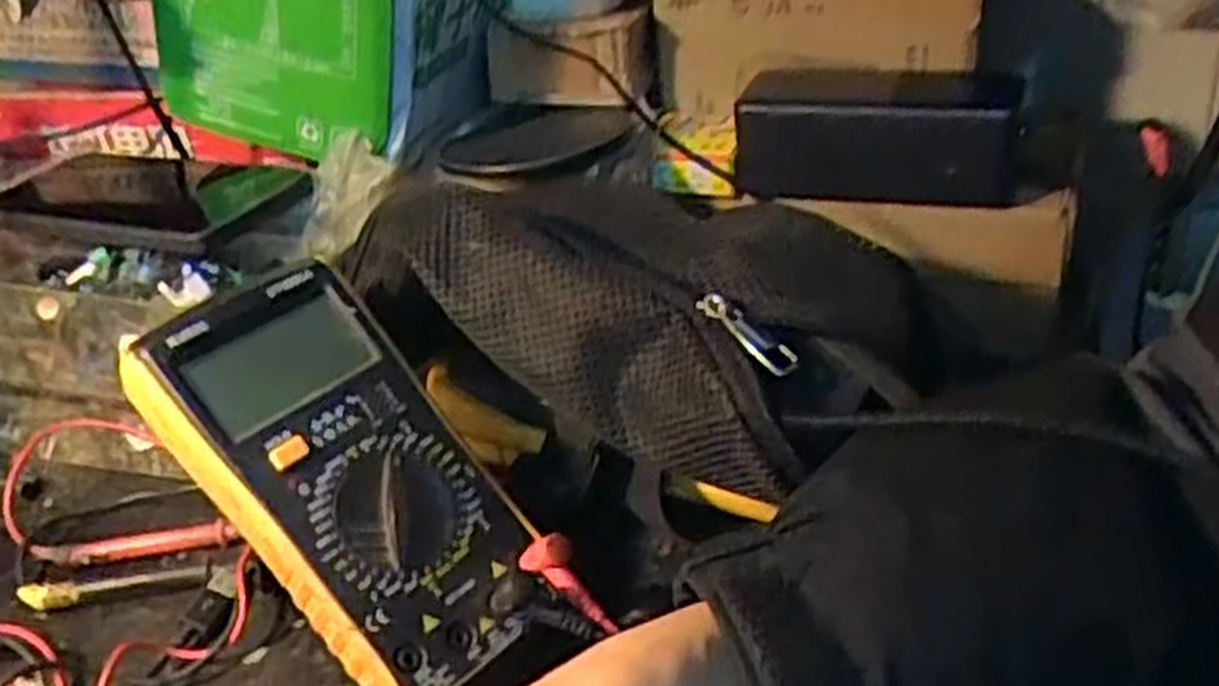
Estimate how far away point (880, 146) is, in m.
0.49
